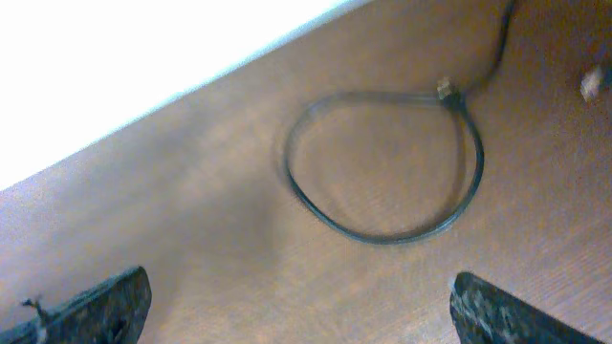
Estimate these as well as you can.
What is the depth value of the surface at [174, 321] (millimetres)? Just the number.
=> 244
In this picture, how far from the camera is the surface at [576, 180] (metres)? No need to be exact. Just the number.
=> 0.24
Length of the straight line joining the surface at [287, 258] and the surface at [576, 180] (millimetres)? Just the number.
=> 231
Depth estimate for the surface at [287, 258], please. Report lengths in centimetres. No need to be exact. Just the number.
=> 25
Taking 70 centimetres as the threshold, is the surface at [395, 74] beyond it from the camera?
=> no
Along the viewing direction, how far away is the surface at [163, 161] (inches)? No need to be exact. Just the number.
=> 12
